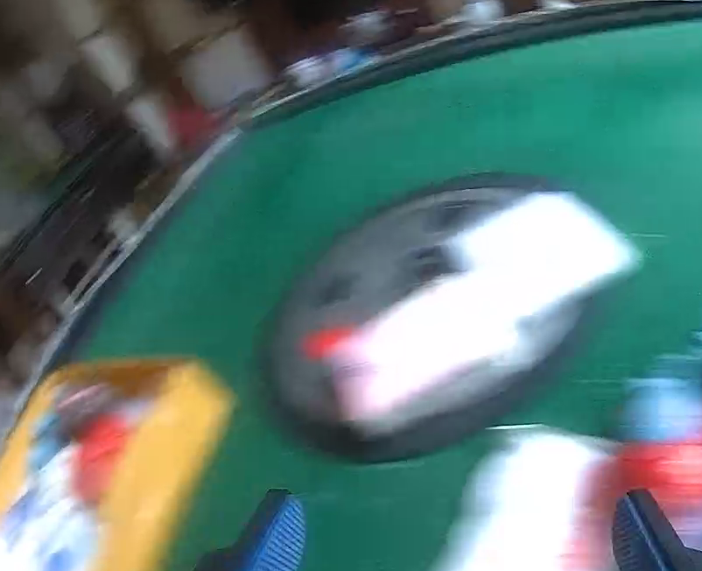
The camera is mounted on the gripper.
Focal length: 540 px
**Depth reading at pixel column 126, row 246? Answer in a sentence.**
The camera sees pixel column 126, row 246 at a depth of 611 mm.

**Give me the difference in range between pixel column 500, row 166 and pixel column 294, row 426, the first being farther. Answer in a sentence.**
With pixel column 294, row 426 set to zero depth, pixel column 500, row 166 sits at 82 mm.

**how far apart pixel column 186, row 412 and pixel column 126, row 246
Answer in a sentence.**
A straight line from pixel column 186, row 412 to pixel column 126, row 246 would be 396 mm long.

